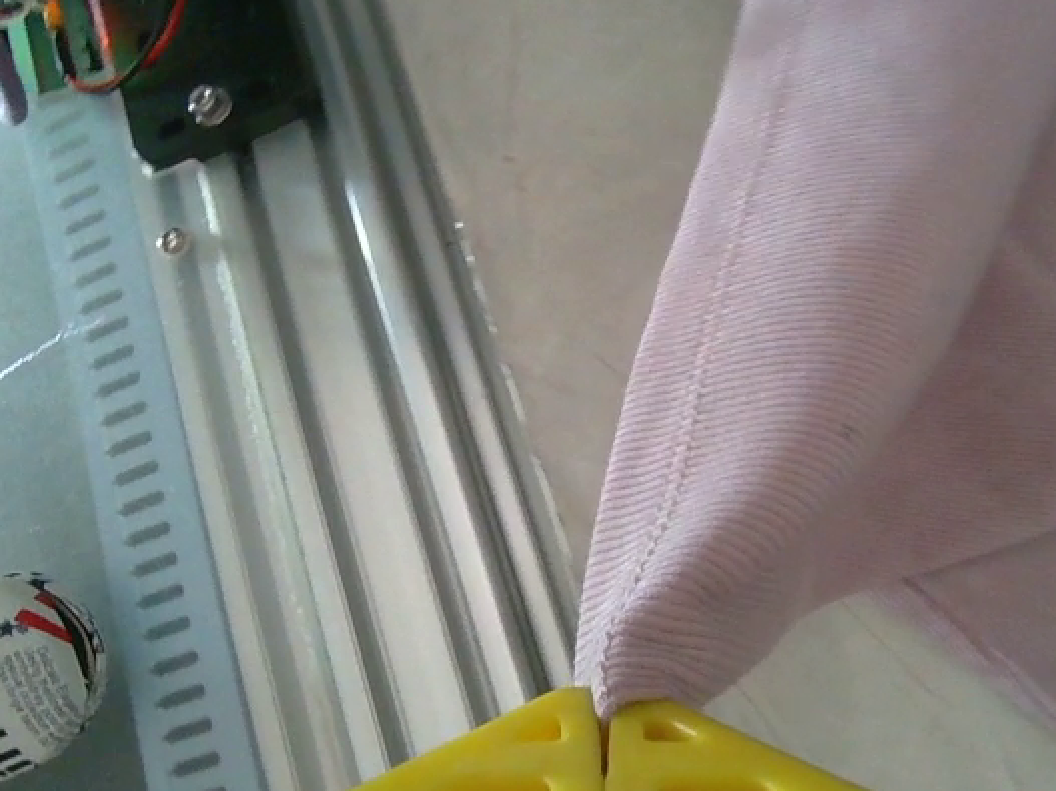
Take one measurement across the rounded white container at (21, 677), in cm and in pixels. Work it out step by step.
Physical span ~ 5.6 cm
Edge pixels: (34, 575), (34, 767)
Span in pixels = 767 - 575 = 192 px
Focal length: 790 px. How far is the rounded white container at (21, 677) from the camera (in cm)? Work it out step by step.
Distance = focal length * physical span / span in pixels = 790 * 5.6 / 192 = 23.0 cm
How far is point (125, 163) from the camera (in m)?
0.289
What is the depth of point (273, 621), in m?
0.251
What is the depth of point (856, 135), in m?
0.158
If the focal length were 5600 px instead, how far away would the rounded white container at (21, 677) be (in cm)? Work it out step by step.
Distance = focal length * physical span / span in pixels = 5600 * 5.6 / 192 = 163.3 cm
